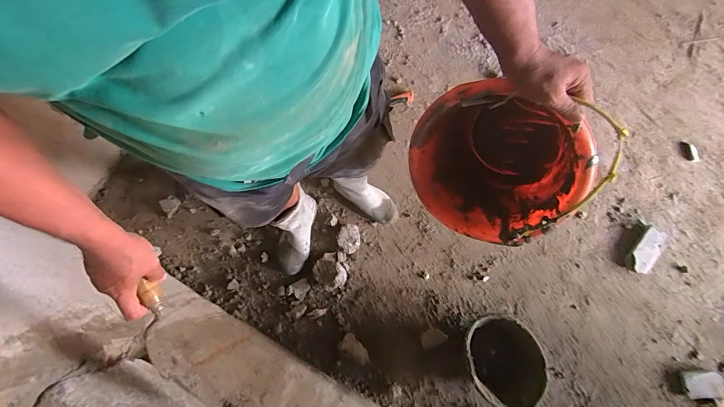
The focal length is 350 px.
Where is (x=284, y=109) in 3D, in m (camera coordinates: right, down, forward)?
(-0.062, -0.076, 0.281)

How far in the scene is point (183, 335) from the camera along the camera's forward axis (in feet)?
2.755

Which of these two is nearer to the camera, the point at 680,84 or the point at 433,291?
the point at 433,291

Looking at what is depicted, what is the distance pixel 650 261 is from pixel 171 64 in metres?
1.465

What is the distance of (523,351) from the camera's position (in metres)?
1.002

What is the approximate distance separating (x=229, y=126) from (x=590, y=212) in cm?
132.8

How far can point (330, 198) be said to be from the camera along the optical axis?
128.6cm

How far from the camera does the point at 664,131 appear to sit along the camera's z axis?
1.323m

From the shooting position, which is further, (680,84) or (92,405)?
(680,84)

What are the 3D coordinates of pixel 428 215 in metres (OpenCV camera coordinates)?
(0.236, 0.043, 1.257)

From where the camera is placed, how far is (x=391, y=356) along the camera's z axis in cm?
114.3

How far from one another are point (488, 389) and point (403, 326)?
306mm

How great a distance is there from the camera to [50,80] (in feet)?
0.638

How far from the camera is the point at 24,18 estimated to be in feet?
0.522

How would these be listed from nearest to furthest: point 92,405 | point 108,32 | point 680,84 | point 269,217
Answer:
point 108,32
point 92,405
point 269,217
point 680,84

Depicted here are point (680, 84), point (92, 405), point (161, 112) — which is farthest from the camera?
point (680, 84)

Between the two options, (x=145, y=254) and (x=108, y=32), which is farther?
(x=145, y=254)

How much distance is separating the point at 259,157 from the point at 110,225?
0.261m

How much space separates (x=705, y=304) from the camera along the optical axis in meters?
1.146

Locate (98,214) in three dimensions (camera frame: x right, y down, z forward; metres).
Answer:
(-0.327, 0.013, 0.437)

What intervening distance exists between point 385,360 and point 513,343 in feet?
1.300

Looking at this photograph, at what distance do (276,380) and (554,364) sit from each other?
86.2 cm

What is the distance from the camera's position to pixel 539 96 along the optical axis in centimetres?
46.3
